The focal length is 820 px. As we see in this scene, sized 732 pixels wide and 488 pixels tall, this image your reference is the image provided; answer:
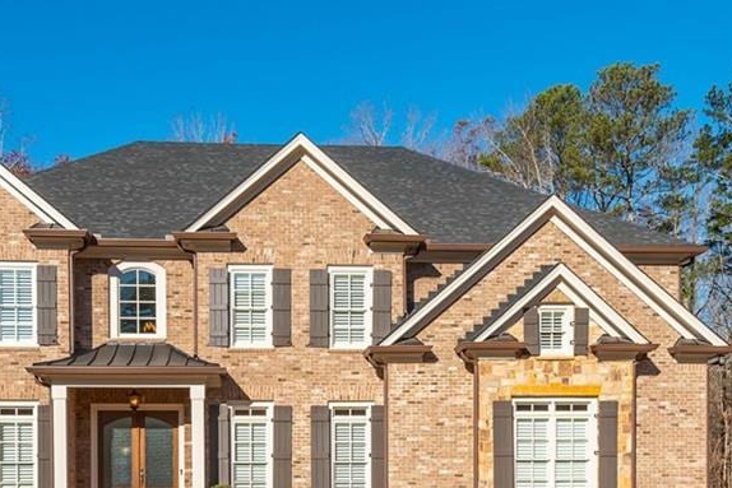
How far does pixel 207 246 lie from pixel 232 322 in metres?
1.83

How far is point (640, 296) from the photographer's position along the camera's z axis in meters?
19.1

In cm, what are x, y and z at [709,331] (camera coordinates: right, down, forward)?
(762, 199, 1893)

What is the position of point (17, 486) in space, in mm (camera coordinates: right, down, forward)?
(-7619, 5291, 17178)

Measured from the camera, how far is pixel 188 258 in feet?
61.5

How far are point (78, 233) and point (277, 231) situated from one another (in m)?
4.39

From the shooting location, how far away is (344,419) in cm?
1849

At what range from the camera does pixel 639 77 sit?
35.9m

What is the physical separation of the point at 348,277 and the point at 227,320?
2954mm

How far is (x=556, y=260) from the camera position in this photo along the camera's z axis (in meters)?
19.1

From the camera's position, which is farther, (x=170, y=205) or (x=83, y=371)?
(x=170, y=205)

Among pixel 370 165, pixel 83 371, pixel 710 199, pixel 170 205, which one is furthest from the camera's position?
pixel 710 199

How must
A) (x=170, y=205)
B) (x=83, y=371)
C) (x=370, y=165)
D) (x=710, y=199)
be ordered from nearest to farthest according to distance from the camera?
(x=83, y=371) < (x=170, y=205) < (x=370, y=165) < (x=710, y=199)

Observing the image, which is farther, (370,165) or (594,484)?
(370,165)

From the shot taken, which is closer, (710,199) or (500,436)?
(500,436)

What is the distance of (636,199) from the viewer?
1446 inches

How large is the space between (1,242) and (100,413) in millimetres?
4399

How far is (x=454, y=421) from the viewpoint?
59.1ft

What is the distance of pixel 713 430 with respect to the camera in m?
34.3

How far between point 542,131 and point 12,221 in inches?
1013

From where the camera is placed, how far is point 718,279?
36625 mm

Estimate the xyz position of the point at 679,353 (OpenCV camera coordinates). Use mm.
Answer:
(6901, 2452, 18730)

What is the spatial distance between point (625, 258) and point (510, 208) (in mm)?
3539
